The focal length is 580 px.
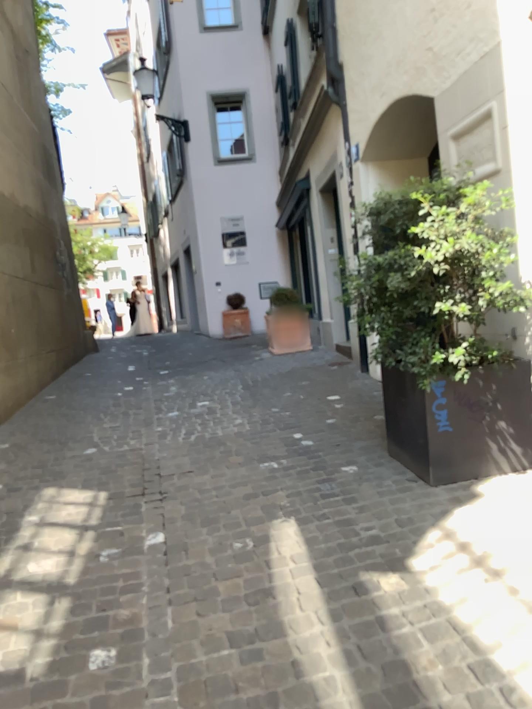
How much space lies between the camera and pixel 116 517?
10.2 ft

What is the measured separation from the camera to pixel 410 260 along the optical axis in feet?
9.56

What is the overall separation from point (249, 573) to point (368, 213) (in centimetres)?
209

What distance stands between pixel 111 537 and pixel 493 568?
177cm

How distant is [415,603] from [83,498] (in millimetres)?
2064

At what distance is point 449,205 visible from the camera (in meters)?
3.13

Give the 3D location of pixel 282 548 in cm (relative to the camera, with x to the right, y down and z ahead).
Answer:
(7, 88, 262)

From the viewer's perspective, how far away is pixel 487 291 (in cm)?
276

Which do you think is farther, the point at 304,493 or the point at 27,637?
the point at 304,493

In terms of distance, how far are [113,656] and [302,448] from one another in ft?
7.00

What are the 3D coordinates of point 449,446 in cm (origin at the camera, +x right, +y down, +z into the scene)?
(96, 50, 309)

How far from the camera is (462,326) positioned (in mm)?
2910

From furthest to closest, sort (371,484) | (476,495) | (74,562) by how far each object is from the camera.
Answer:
(371,484), (476,495), (74,562)

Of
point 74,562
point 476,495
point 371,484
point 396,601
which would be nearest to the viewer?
point 396,601

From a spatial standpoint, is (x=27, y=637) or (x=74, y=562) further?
(x=74, y=562)

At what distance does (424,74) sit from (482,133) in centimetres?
89

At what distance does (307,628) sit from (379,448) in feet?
6.11

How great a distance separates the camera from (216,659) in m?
1.97

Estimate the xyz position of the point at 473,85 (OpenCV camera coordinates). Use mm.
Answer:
(1232, -1589, 3465)

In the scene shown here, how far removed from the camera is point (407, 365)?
3.18m

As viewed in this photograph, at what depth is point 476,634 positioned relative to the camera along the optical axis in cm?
190

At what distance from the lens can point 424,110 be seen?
445cm

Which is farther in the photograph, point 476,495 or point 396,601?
point 476,495
